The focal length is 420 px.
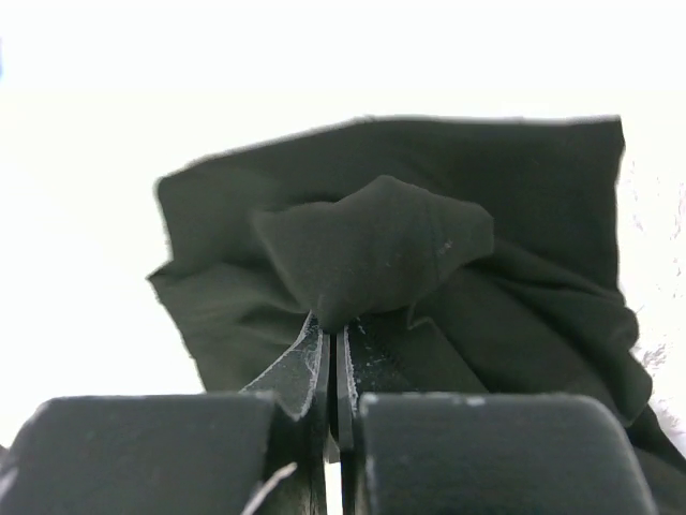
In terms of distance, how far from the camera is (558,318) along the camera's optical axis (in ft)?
0.632

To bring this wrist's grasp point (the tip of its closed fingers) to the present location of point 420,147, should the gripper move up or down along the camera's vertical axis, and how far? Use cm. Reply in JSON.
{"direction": "up", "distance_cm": 7.5}

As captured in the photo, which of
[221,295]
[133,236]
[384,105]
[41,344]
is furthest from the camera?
[41,344]

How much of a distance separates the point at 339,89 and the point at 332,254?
4.72 inches

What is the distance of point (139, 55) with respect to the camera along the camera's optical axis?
0.264 meters

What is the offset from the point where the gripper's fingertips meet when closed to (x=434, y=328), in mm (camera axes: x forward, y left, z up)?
(43, -45, -11)

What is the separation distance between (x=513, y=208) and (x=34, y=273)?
383mm

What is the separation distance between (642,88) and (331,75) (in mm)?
141

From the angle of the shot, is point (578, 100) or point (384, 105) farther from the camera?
point (384, 105)

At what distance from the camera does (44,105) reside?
30.7 centimetres

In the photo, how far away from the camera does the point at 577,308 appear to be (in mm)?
190

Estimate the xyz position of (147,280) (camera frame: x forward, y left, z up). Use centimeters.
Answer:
(29.3, 13.6, -1.5)

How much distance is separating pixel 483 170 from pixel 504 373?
0.314ft

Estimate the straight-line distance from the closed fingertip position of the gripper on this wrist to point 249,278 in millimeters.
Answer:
110

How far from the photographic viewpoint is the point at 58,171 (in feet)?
1.041

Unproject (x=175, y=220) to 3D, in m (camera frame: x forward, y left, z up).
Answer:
(0.265, 0.105, 0.024)

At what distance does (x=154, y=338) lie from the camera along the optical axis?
1.048 ft

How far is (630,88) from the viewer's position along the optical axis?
0.173m

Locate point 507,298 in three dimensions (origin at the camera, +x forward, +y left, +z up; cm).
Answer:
(19.8, -7.9, -1.9)

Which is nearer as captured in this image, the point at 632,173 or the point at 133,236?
the point at 632,173

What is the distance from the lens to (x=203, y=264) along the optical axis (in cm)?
26.4

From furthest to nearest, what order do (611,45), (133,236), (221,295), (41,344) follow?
(41,344), (133,236), (221,295), (611,45)

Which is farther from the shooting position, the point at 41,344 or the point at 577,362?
the point at 41,344

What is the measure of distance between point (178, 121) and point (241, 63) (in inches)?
2.30

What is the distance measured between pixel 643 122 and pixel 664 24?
37mm

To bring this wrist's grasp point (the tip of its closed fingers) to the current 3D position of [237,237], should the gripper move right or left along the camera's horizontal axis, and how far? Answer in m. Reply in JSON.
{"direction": "left", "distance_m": 0.059}

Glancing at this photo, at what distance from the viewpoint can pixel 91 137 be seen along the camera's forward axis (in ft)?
0.971
